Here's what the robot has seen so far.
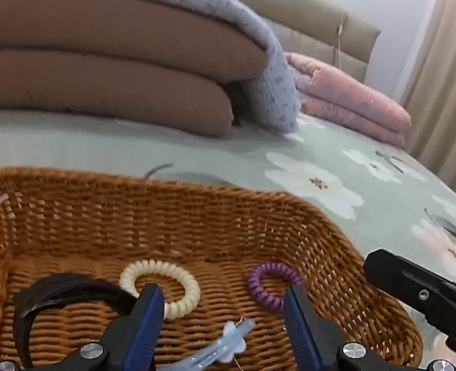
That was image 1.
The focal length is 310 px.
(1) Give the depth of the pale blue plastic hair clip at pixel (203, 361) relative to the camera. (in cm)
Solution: ~14.9 cm
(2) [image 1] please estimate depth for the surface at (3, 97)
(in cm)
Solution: ~39.2 cm
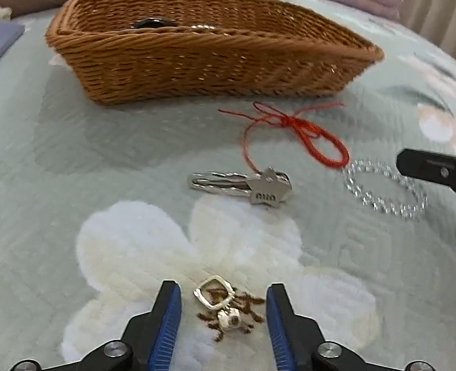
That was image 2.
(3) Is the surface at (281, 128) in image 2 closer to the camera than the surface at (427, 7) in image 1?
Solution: yes
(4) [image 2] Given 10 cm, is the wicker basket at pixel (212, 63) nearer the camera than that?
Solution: no
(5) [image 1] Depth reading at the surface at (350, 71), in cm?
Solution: ~172.4 cm
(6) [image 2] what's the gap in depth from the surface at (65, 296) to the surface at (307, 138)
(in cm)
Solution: ~10.3 cm
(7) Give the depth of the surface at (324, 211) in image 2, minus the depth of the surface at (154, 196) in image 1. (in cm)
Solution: -5.5 cm
